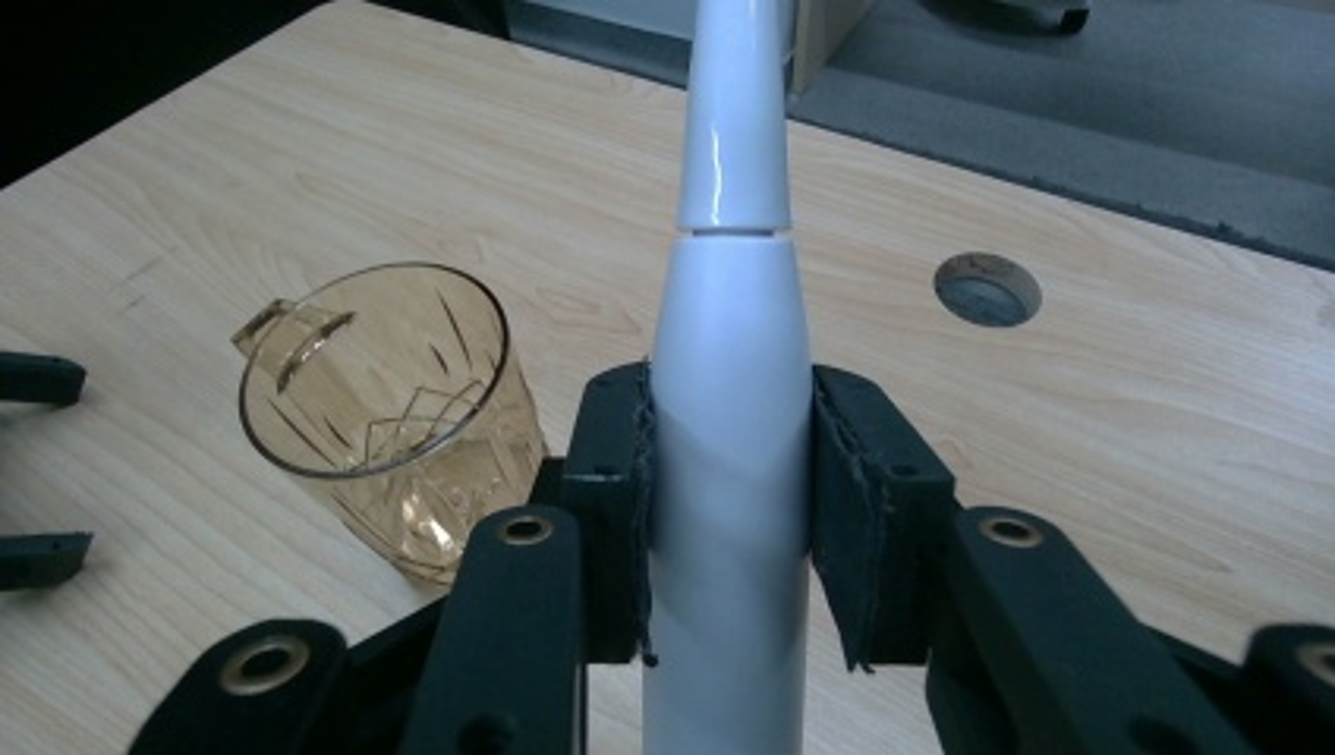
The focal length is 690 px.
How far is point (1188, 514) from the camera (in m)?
0.26
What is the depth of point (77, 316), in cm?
35.6
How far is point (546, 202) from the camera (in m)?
0.39
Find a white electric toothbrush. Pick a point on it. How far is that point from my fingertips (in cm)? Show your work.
Where the fingertips would meet: pixel (720, 417), depth ≈ 11.2 cm
White electric toothbrush: pixel (728, 379), depth ≈ 8.7 cm
Forward = object depth − fingertip depth = 8.7 − 11.2 = -2.5 cm
Right of the fingertips ≈ -0.1 cm
Down from the fingertips ≈ -0.6 cm
Straight-line distance = √(forward² + right² + down²) = √((-2.5)² + (-0.1)² + (-0.6)²) = 2.6 cm
